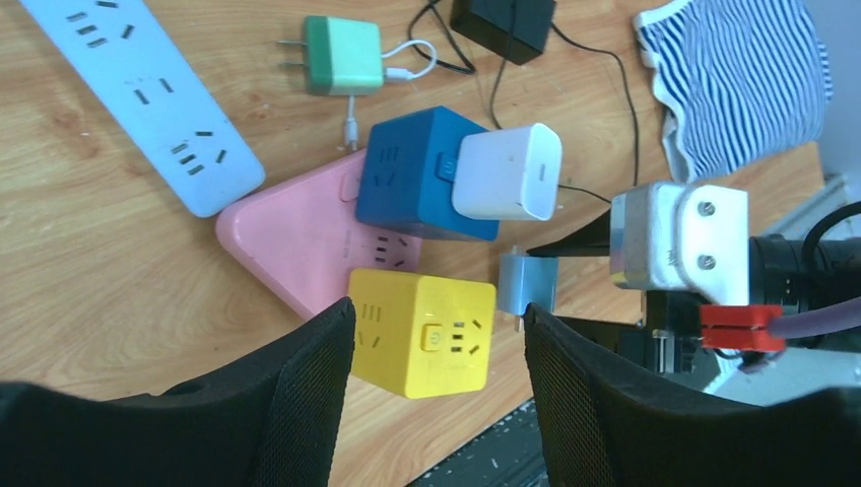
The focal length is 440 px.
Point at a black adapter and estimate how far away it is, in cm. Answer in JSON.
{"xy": [476, 22], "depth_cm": 31.1}
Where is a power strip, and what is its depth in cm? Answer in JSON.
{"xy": [109, 36], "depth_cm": 20.6}
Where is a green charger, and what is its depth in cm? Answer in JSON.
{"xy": [342, 41], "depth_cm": 25.9}
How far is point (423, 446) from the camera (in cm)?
31.9
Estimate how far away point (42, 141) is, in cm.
21.6
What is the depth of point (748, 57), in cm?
49.0
